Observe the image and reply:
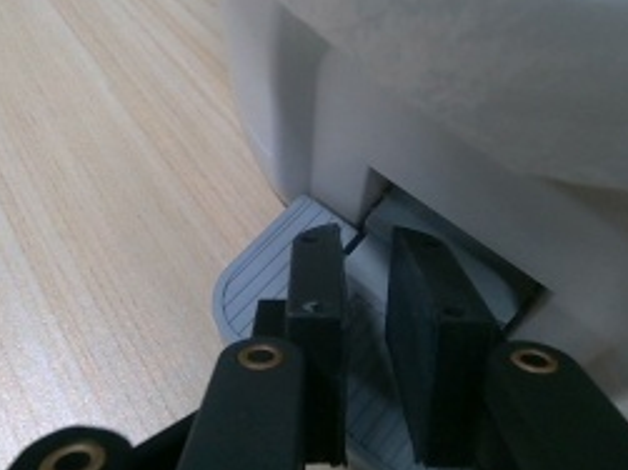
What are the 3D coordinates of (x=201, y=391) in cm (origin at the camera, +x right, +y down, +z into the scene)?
(-2.4, 3.3, 11.4)

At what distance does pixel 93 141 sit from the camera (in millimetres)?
144

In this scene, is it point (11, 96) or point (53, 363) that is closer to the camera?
point (53, 363)

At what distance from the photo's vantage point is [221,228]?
0.438 feet

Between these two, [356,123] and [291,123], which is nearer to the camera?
[356,123]

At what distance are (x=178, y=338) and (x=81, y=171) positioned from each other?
54mm

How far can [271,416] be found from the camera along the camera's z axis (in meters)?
0.058

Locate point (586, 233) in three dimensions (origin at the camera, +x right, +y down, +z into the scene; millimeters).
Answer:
(34, 0, 68)

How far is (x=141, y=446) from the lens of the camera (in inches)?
2.48

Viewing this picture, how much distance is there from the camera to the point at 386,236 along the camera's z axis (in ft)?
0.356

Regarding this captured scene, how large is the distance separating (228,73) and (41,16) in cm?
6.4

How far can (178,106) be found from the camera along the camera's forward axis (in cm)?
15.2

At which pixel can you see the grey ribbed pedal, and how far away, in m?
(248,296), 0.100 m

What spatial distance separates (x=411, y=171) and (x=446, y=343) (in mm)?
28

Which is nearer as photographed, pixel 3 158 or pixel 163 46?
pixel 3 158

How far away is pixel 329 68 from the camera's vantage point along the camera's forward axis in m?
0.084

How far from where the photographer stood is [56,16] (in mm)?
167
